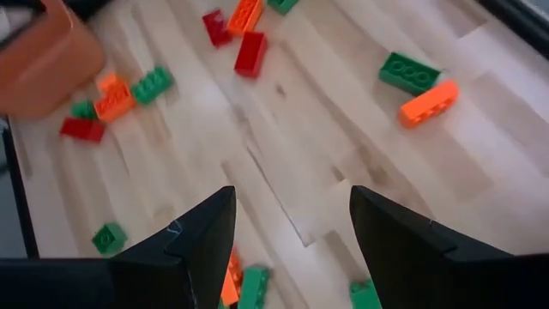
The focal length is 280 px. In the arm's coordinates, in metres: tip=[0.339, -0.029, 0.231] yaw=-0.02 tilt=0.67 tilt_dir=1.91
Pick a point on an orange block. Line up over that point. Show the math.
Orange block: at (433, 102)
Spot straight below the gripper: (336, 218)
Gap right in the image ≈ 0.116 m
Gap up in the image ≈ 0.126 m
Image right, in the arm's axes = (cos(yaw), sin(yaw)) = (cos(-0.02), sin(-0.02)) = (1.000, -0.020)
Image up, in the arm's axes = (-sin(yaw), cos(yaw)) = (0.020, 1.000)
Move = gap right × image right + gap up × image up = 0.116 × (1.000, -0.020) + 0.126 × (0.020, 1.000) = (0.119, 0.124) m
Target = tip + move = (0.339, -0.029) + (0.119, 0.124) = (0.458, 0.095) m
Length of the move = √(0.119² + 0.124²) = 0.172 m
Lined up before the move (within 0.02 m)? 0.172 ≥ 0.02, so no
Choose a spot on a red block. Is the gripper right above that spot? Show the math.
Red block: at (254, 41)
Spot straight below the gripper: (336, 218)
Gap right in the image ≈ -0.102 m
Gap up in the image ≈ 0.249 m
Image right, in the arm's axes = (cos(yaw), sin(yaw)) = (cos(-0.02), sin(-0.02)) = (1.000, -0.020)
Image up, in the arm's axes = (-sin(yaw), cos(yaw)) = (0.020, 1.000)
Move = gap right × image right + gap up × image up = -0.102 × (1.000, -0.020) + 0.249 × (0.020, 1.000) = (-0.097, 0.251) m
Target = tip + move = (0.339, -0.029) + (-0.097, 0.251) = (0.242, 0.222) m
Length of the move = √((-0.097)² + 0.251²) = 0.269 m
Lined up (within 0.02 m)? 0.269 ≥ 0.02, so no
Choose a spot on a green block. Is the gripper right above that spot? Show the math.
Green block: at (403, 72)
Spot straight below the gripper: (336, 218)
Gap right in the image ≈ 0.092 m
Gap up in the image ≈ 0.175 m
Image right, in the arm's axes = (cos(yaw), sin(yaw)) = (cos(-0.02), sin(-0.02)) = (1.000, -0.020)
Image up, in the arm's axes = (-sin(yaw), cos(yaw)) = (0.020, 1.000)
Move = gap right × image right + gap up × image up = 0.092 × (1.000, -0.020) + 0.175 × (0.020, 1.000) = (0.096, 0.173) m
Target = tip + move = (0.339, -0.029) + (0.096, 0.173) = (0.435, 0.144) m
Length of the move = √(0.096² + 0.173²) = 0.198 m
Lined up (within 0.02 m)? 0.198 ≥ 0.02, so no
